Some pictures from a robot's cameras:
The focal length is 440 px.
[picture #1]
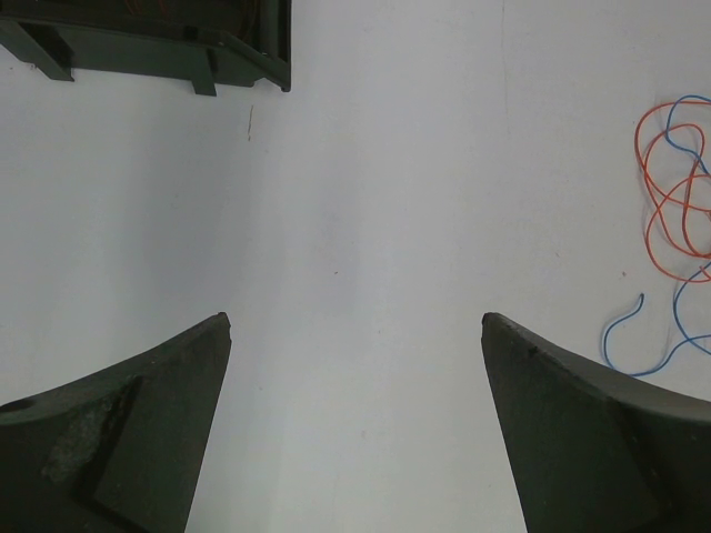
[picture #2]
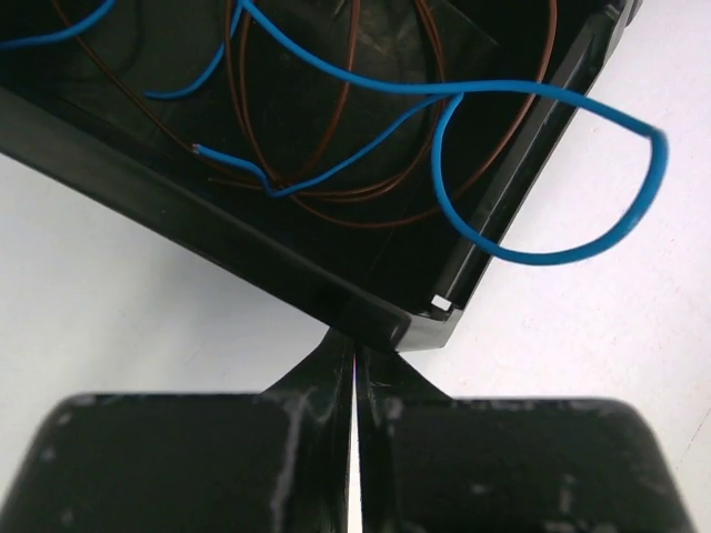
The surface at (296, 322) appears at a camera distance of 17 cm.
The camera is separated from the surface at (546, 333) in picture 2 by 19 cm.
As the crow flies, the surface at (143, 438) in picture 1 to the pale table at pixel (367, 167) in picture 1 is 27 cm.
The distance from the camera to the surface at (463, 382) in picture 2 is 19 cm.
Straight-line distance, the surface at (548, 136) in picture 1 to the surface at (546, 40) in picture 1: 8 cm.
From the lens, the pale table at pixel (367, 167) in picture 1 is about 33 cm away.
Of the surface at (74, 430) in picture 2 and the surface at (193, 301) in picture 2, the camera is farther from the surface at (193, 301) in picture 2.
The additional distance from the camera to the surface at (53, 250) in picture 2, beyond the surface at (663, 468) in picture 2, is 11 cm.
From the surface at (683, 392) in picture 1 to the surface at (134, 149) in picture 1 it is 51 cm.
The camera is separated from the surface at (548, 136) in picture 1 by 36 cm.
